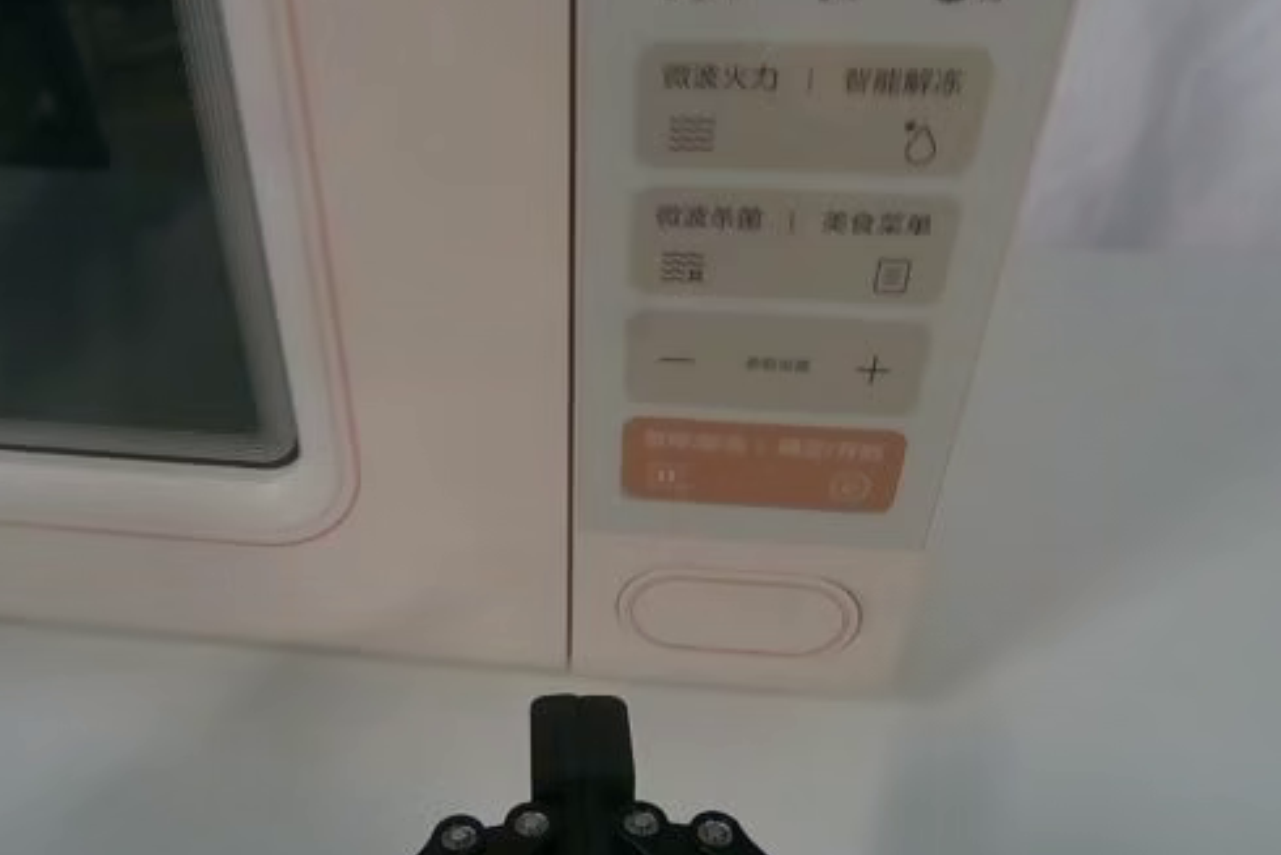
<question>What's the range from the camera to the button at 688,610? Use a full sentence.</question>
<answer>Judging by eye, the button at 688,610 is 25.0 centimetres from the camera.</answer>
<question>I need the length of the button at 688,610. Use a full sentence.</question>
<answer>A ruler laid along the button at 688,610 would read about 5.8 centimetres.</answer>
